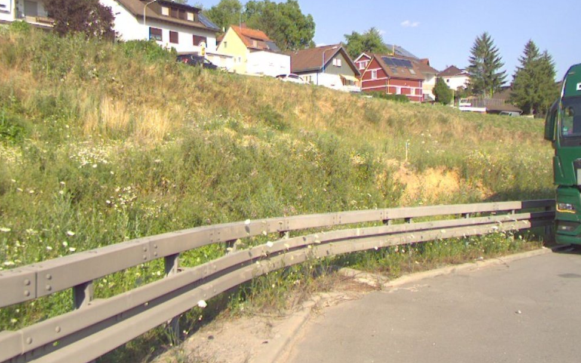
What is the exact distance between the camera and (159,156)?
11.1m

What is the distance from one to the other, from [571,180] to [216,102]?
24.4 meters

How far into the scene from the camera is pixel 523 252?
1122cm

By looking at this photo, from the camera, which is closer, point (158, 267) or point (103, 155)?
point (158, 267)

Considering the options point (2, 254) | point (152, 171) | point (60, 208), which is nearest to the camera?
point (2, 254)

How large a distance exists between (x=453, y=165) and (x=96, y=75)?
16.2 meters

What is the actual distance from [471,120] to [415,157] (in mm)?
54887

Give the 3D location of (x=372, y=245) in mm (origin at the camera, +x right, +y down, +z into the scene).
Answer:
(1162, 882, 8837)

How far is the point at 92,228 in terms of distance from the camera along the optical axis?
7788 millimetres

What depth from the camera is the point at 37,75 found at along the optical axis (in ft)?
78.3

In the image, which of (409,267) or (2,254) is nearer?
(2,254)

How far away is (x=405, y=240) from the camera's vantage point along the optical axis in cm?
954

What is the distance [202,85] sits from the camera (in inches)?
1365

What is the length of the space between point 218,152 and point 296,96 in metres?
32.7

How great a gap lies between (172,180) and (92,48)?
19.7 m

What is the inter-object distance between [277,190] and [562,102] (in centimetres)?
574

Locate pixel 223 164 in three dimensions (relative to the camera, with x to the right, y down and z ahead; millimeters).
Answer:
(-1486, -353, 12836)

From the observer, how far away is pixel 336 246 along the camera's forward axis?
799cm

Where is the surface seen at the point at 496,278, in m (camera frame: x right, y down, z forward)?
(2.87, 1.31, 8.84)

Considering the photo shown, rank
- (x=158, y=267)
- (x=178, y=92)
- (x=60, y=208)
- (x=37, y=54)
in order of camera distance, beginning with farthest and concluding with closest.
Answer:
(x=178, y=92)
(x=37, y=54)
(x=158, y=267)
(x=60, y=208)

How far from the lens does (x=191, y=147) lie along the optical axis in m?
11.8

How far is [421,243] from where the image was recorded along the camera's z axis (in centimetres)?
1095

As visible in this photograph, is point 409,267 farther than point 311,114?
No
